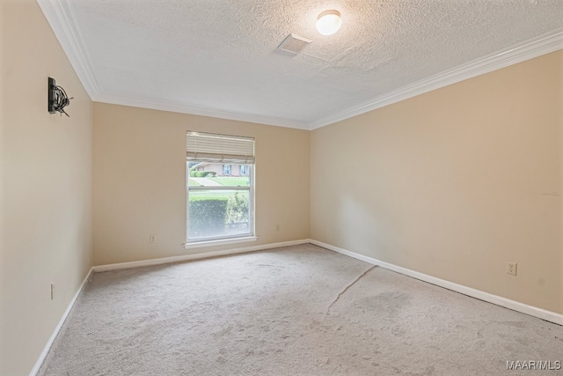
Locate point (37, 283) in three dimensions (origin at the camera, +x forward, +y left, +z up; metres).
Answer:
(1.63, 1.51, -0.59)

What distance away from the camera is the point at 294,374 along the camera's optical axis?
161 cm

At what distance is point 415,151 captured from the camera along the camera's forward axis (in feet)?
10.7

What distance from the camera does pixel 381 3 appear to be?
1.74 m

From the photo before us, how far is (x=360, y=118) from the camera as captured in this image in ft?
13.3

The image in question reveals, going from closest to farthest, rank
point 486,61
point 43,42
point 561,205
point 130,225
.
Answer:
point 43,42 → point 561,205 → point 486,61 → point 130,225

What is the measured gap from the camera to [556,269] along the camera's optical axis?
86.0 inches

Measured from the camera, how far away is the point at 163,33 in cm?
208

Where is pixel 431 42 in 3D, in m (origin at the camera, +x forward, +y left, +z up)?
(2.25, -1.28, 1.24)

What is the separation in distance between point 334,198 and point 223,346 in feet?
10.3

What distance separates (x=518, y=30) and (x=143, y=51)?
313cm

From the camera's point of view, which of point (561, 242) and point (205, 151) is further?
point (205, 151)

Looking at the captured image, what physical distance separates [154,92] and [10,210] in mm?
2534

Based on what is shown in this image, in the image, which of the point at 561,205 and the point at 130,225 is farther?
the point at 130,225

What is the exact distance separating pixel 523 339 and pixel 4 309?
3241mm

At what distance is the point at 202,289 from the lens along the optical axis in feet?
9.61

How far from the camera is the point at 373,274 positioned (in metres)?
3.39

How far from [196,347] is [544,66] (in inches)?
142

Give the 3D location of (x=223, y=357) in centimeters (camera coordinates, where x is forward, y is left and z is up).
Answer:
(177, 39, -114)

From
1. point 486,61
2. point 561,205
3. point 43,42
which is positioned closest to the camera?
point 43,42

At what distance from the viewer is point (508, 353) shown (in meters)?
1.80

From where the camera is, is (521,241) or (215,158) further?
(215,158)

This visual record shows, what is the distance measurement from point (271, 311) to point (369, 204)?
2.22 m
